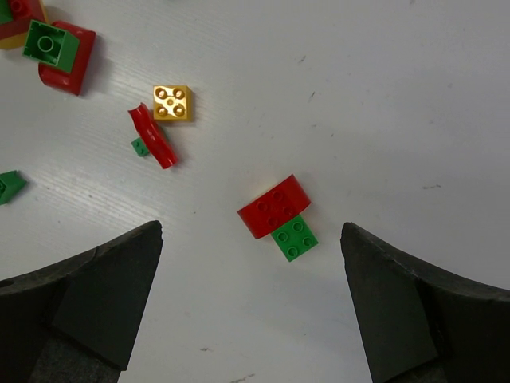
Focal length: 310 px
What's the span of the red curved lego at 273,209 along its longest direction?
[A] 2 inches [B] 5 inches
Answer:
A
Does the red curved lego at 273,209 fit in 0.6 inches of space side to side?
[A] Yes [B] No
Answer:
B
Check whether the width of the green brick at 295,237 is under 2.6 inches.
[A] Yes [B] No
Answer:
A
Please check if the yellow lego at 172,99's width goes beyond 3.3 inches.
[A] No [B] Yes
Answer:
A
